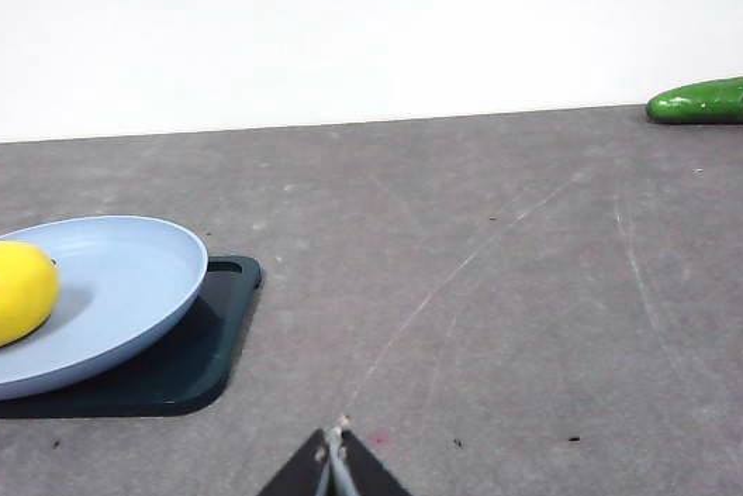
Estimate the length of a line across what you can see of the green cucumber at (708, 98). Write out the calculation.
Real size ≈ 4.3 cm
Opposite edges: (708, 81), (709, 123)
Size in the image = √((709 − 708)² + (123 − 81)²) = 42 px
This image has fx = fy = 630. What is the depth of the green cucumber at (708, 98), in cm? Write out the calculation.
Depth = focal length × real size / size in the image = 630 × 4.3 / 42 = 64.5 cm
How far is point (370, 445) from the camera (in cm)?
30.2
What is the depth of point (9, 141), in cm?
78.1
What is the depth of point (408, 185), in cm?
57.6
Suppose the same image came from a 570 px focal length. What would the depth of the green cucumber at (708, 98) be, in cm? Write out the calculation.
Depth = focal length × real size / size in the image = 570 × 4.3 / 42 = 58.4 cm
